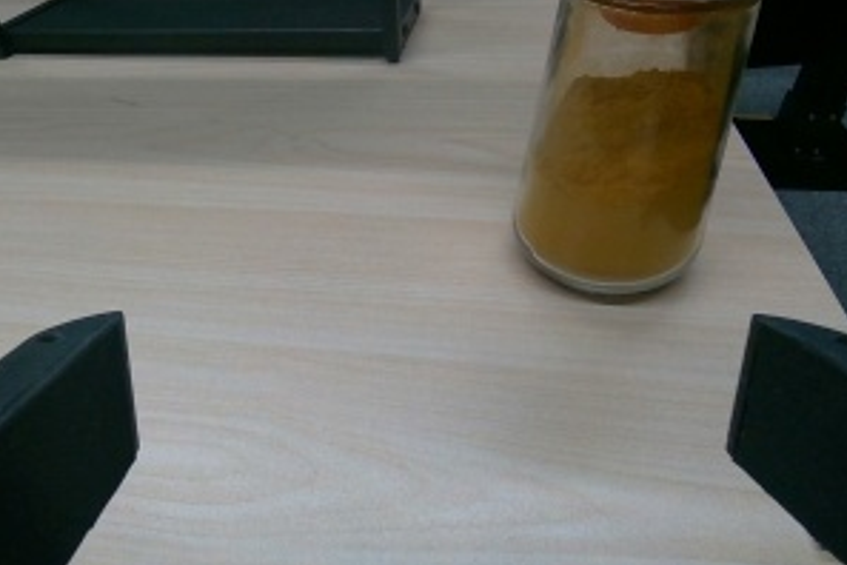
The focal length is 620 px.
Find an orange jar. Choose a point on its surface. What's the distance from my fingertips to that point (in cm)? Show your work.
Where the fingertips would meet: at (422, 324), depth: about 11.2 cm
Orange jar: at (640, 118), depth: about 16.3 cm
Ahead = object depth - fingertip depth = 16.3 - 11.2 = 5.1 cm
Right of the fingertips: about 6.1 cm
Down from the fingertips: about -5.1 cm
Distance = sqrt(ahead^2 + right^2 + down^2) = sqrt(5.1^2 + 6.1^2 + (-5.1)^2) = 9.4 cm
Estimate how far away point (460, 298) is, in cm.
20.3
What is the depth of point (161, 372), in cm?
18.5
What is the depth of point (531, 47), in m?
0.371
